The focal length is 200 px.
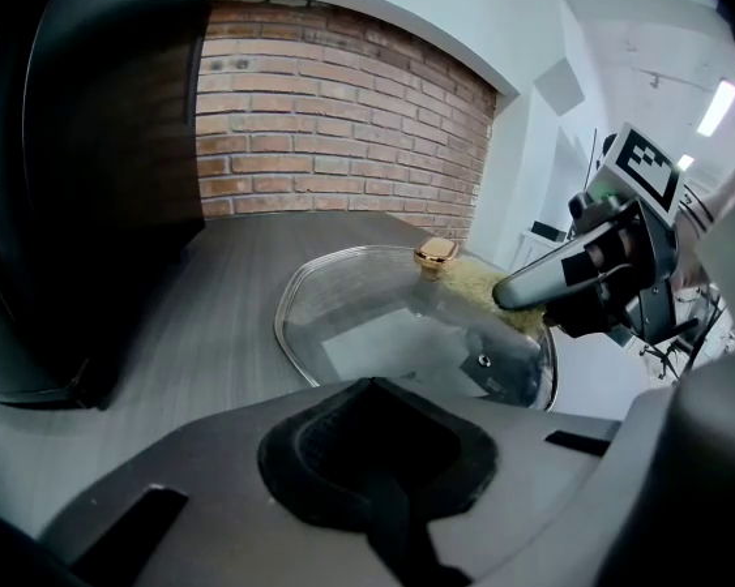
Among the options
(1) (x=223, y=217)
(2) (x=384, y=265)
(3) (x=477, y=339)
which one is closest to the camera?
(3) (x=477, y=339)

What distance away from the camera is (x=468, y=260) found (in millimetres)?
162

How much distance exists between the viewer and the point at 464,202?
869mm

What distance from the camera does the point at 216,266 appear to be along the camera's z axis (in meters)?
0.247

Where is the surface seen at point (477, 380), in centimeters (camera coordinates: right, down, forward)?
(8.7, 7.1, 14.0)

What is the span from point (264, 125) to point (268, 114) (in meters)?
0.036

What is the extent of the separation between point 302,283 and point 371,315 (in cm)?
9.5

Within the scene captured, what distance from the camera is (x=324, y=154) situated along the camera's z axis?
0.516 m

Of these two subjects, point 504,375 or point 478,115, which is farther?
point 478,115

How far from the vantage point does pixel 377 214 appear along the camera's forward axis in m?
0.643

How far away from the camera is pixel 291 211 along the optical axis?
572 mm

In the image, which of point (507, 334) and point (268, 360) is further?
point (507, 334)

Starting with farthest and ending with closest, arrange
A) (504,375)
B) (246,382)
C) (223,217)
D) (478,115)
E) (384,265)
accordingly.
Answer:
(478,115)
(223,217)
(384,265)
(504,375)
(246,382)

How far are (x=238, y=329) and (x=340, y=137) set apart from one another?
623 millimetres

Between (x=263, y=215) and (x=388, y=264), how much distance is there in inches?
17.28

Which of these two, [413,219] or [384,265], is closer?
[384,265]

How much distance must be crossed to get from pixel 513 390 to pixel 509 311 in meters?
0.066

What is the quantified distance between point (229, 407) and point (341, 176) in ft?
2.155

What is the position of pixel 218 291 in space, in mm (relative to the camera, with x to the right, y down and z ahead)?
(-175, 0, 200)

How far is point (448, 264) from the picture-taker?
15.9 cm

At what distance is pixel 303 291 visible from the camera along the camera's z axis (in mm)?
218

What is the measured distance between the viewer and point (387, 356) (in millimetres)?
153

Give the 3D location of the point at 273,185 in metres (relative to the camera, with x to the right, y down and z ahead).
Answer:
(-0.282, -0.318, 0.505)
